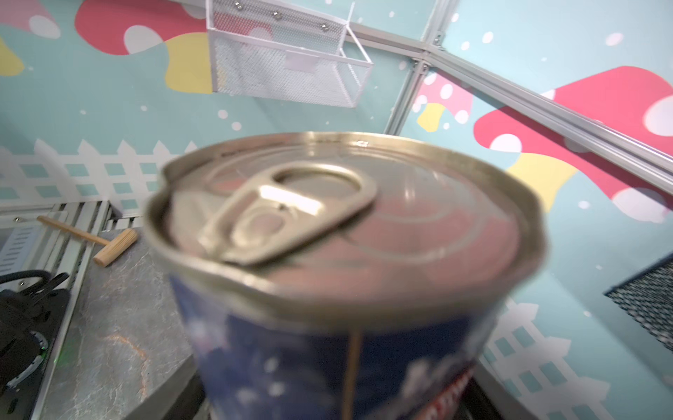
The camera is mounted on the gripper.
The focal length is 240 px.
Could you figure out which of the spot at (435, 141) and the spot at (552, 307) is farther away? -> spot at (435, 141)
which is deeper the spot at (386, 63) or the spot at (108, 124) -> spot at (386, 63)
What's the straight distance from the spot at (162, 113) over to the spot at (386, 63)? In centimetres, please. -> 51.4
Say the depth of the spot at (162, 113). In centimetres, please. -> 47.7
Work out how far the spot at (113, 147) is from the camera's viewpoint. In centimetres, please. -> 48.3
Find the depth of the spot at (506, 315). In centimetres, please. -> 48.5
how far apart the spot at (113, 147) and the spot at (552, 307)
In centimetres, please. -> 88.9
